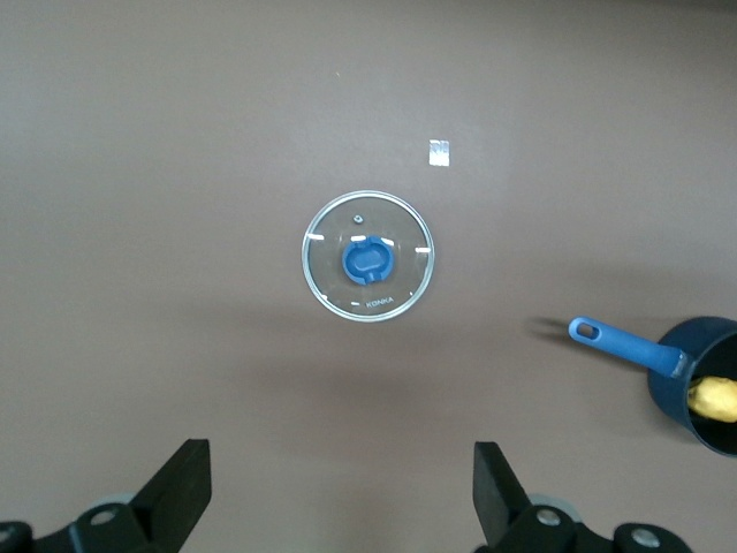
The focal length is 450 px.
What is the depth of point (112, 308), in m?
0.59
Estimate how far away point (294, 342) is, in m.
0.60
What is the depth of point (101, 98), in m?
0.55
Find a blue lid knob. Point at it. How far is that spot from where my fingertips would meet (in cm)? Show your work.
Where the fingertips would meet: pixel (344, 450), depth ≈ 16.4 cm
Blue lid knob: pixel (370, 256), depth ≈ 53.8 cm
Ahead = object depth − fingertip depth = 53.8 − 16.4 = 37.4 cm
Right of the fingertips ≈ 0.8 cm
Down from the fingertips ≈ -9.2 cm
Distance = √(ahead² + right² + down²) = √(37.4² + 0.8² + (-9.2)²) = 38.5 cm
